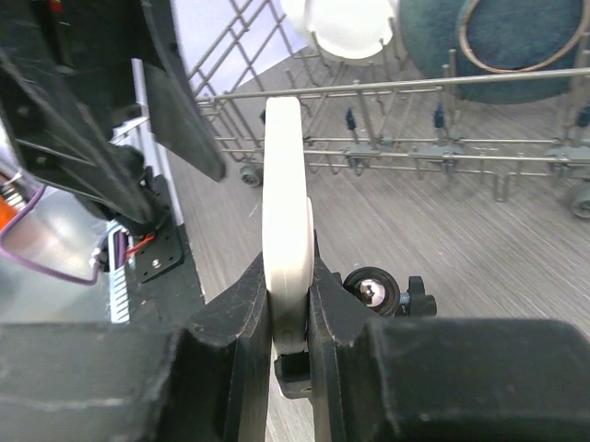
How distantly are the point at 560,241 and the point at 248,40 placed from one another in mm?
611

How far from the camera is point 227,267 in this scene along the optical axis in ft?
1.469

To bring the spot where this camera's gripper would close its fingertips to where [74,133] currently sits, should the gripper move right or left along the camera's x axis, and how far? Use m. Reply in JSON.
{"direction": "left", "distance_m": 0.107}

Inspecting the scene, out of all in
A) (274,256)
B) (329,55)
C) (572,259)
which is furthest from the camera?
(329,55)

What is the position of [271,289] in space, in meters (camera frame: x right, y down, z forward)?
(-0.007, 0.020, 0.105)

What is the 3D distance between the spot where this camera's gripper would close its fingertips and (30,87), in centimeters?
14.4

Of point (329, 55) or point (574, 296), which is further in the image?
point (329, 55)

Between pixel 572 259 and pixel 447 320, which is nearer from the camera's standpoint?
pixel 447 320

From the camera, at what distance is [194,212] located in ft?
1.738

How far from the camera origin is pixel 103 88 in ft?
0.730

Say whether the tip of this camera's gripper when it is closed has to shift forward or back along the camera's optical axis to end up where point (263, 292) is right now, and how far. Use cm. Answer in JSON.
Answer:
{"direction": "back", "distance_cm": 4.8}

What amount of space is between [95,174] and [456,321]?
0.203 metres

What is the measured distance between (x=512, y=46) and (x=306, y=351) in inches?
13.04

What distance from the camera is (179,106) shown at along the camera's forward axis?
0.731 feet

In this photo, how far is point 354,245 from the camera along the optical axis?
40.1 centimetres

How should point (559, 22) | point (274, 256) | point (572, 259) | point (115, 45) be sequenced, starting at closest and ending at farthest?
point (274, 256)
point (115, 45)
point (559, 22)
point (572, 259)

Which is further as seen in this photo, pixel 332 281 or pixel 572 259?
pixel 572 259

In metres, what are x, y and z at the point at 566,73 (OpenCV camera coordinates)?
(0.172, -0.094, 0.228)

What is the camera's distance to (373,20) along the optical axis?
43.0 centimetres

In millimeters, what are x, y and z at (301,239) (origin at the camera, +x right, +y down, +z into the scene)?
(2, 5, 100)

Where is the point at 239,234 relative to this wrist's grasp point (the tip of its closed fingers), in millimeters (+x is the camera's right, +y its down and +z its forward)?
(-72, 0, 324)

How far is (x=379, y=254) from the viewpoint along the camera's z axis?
0.384 meters

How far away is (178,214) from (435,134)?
376 millimetres

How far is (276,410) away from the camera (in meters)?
0.329

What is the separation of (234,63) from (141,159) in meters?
0.353

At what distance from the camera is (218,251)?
0.467 metres

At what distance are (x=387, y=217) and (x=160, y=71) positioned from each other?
0.278 m
